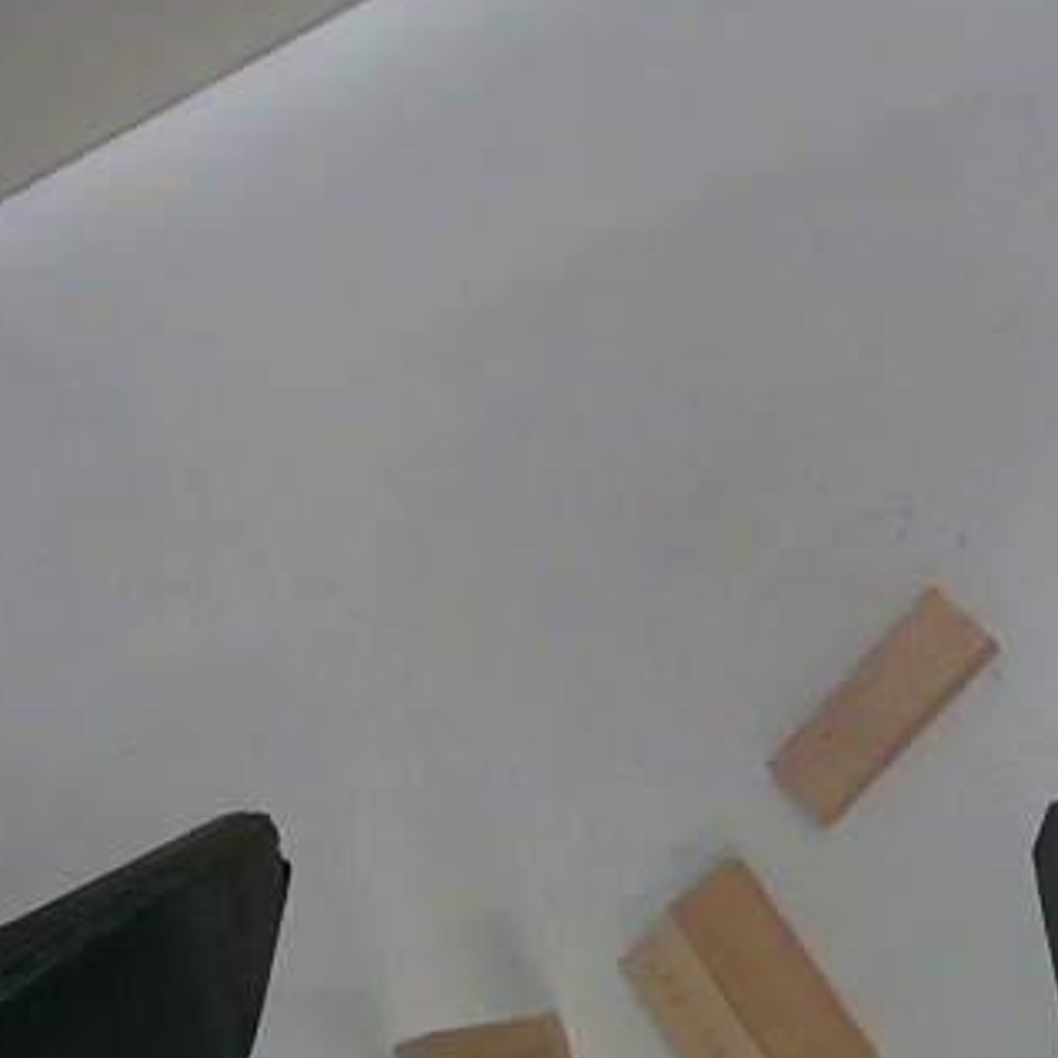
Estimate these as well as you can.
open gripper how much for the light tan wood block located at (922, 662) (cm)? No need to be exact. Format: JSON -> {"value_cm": 3}
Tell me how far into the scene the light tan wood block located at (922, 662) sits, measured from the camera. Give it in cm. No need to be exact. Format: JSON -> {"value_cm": 39}
